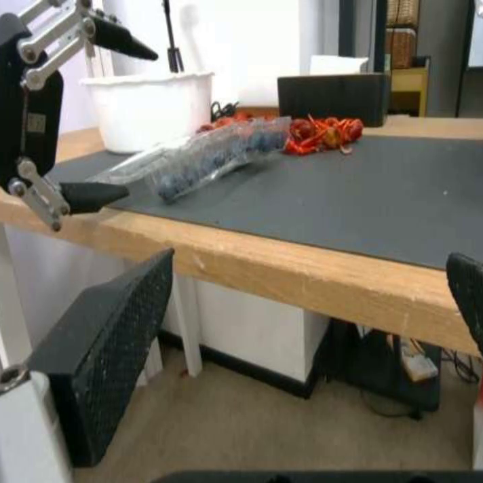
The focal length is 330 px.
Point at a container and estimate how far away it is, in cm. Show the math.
Pixel: (145, 110)
Endpoints: (98, 116), (210, 108)
Span in pixels = √((210 − 98)² + (116 − 108)²) = 112 px
Real span ≈ 18.3 cm
Depth = focal length × real span ÷ span in pixels = 330 × 18.3 ÷ 112 = 53.9 cm
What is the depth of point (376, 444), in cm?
102.9
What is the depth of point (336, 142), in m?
0.507
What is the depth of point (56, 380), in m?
0.067
